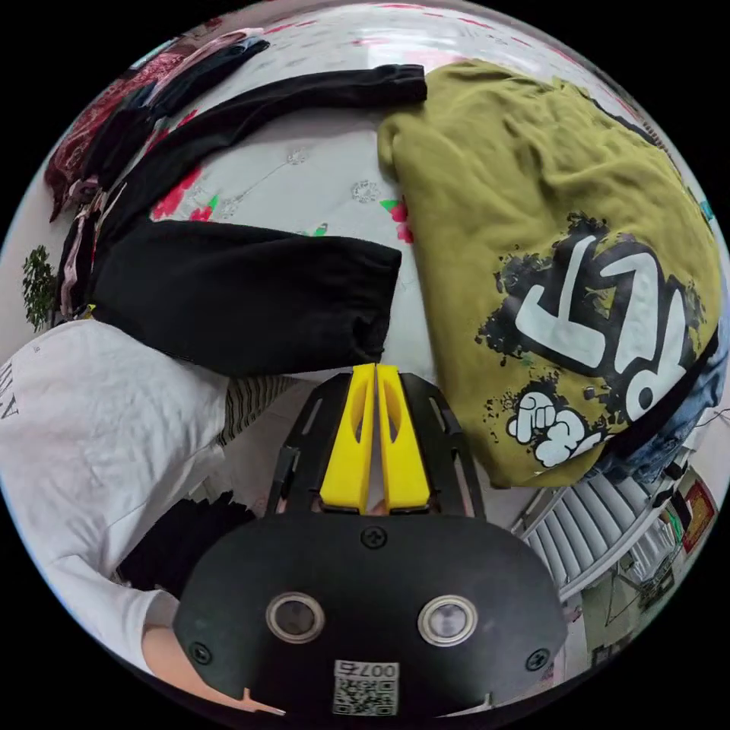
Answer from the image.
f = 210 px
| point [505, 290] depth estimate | 17.9 centimeters |
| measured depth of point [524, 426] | 16.4 centimeters |
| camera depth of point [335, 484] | 6.3 centimeters |
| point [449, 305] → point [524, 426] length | 13.9 centimeters |
